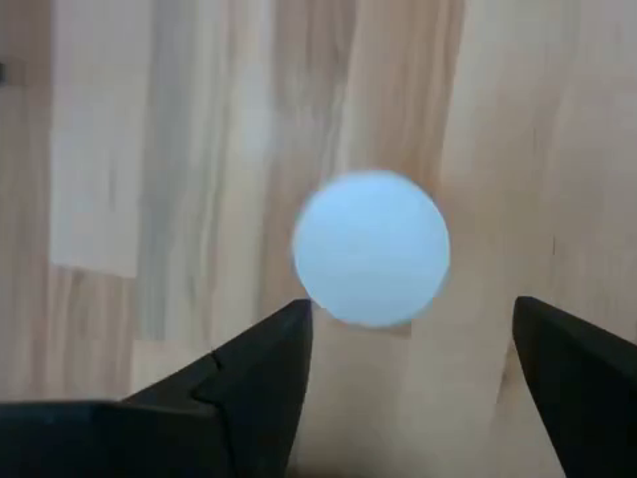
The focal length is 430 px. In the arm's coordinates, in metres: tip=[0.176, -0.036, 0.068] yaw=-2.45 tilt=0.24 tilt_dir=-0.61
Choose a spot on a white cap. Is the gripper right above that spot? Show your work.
White cap: at (369, 248)
Where the gripper would land: (411, 301)
Offset right in the image ≈ -0.012 m
Offset up in the image ≈ 0.015 m
Image right, in the arm's axes = (cos(yaw), sin(yaw)) = (cos(-2.45), sin(-2.45)) = (-0.770, -0.638)
Image up, in the arm's axes = (-sin(yaw), cos(yaw)) = (0.638, -0.770)
Move = offset right × image right + offset up × image up = -0.012 × (-0.770, -0.638) + 0.015 × (0.638, -0.770) = (0.019, -0.004) m
Target = tip + move = (0.176, -0.036) + (0.019, -0.004) = (0.195, -0.040) m
Length of the move = √(0.019² + (-0.004)²) = 0.019 m
Lined up (within 0.02 m)? 0.019 < 0.02, so yes
